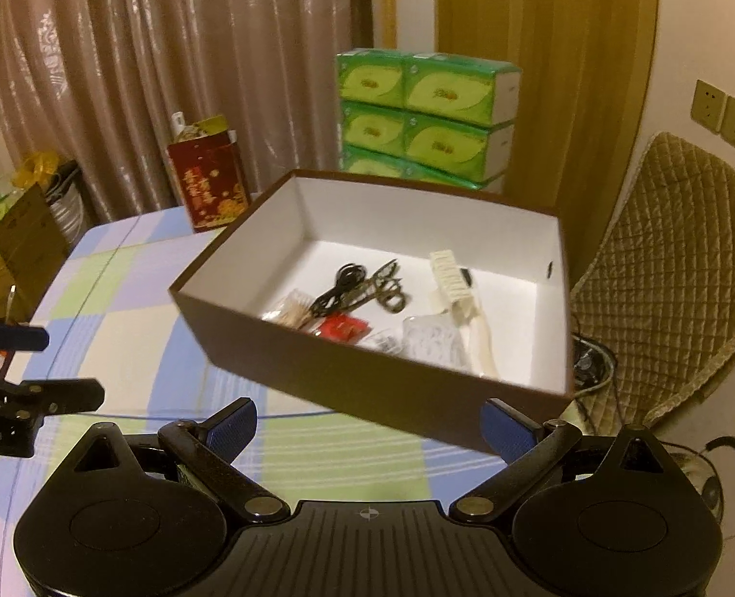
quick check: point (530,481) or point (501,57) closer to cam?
Point (530,481).

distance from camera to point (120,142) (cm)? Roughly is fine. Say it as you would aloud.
One hundred fourteen centimetres.

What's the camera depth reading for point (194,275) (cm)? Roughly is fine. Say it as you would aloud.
Thirty-two centimetres.

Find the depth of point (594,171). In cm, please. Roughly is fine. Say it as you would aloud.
Sixty-two centimetres.

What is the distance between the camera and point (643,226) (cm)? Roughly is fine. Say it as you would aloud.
Fifty-nine centimetres.

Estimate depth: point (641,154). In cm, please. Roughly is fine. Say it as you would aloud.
Fifty-six centimetres.

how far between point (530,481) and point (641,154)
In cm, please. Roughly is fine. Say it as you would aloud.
Eighty-two centimetres.

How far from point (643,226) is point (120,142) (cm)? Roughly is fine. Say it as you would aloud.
One hundred seventy-seven centimetres.

